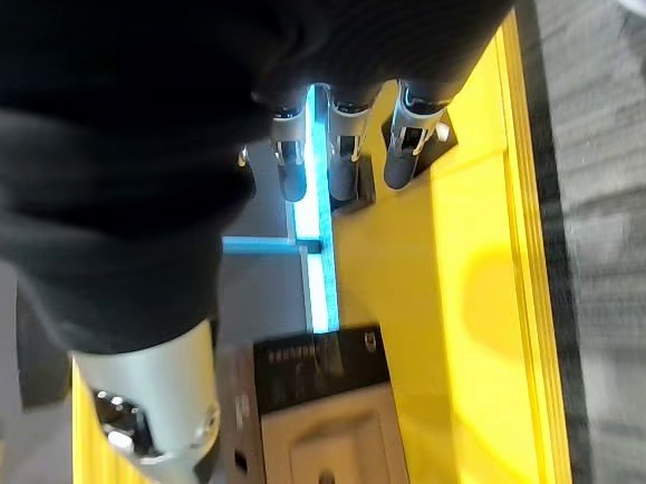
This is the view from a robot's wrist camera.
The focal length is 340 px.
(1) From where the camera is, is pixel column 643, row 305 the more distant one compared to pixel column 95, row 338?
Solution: yes
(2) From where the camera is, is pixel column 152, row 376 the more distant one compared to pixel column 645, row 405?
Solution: no
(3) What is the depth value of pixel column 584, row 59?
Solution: approx. 52.8 cm
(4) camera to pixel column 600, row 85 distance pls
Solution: approx. 50.9 cm
